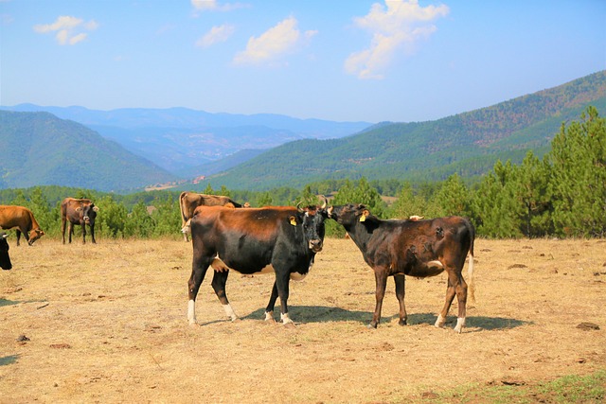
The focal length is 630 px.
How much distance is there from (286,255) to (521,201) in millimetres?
25529

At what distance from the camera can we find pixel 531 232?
35.4 metres

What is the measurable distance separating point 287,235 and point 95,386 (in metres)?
4.99

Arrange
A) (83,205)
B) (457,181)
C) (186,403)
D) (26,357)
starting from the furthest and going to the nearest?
(457,181)
(83,205)
(26,357)
(186,403)

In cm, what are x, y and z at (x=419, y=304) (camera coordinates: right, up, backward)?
(268, -235, -1452)

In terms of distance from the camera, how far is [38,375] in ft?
31.1

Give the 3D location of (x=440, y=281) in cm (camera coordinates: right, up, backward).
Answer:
(383, -221, -1758)

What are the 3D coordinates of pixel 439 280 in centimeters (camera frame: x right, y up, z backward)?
(384, -220, -1775)

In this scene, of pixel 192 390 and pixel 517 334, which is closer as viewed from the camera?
pixel 192 390

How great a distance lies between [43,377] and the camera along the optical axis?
30.8 ft

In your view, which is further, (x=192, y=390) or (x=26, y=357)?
(x=26, y=357)

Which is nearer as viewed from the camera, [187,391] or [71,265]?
[187,391]

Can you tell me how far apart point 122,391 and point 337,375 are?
3032 millimetres

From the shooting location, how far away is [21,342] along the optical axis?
37.2ft

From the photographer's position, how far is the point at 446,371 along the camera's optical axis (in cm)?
926

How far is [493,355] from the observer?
10.0 m

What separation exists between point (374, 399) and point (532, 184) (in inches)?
1139

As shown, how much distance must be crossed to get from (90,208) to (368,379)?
2112 centimetres

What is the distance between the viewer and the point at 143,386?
29.3ft

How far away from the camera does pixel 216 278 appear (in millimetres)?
13547

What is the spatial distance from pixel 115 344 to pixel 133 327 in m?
1.24

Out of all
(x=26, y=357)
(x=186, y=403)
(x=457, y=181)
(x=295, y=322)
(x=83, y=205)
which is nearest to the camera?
(x=186, y=403)

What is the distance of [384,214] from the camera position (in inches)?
2014
